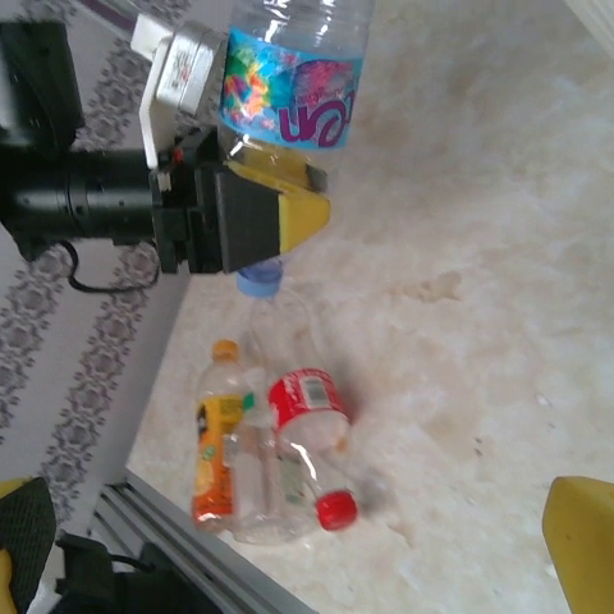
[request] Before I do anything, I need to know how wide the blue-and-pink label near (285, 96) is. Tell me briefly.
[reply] Roughly 4.5 centimeters.
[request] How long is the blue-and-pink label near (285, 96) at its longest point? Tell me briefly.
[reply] Around 6.9 centimeters, longest side.
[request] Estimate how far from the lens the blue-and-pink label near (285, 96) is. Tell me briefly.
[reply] About 25.2 centimeters.
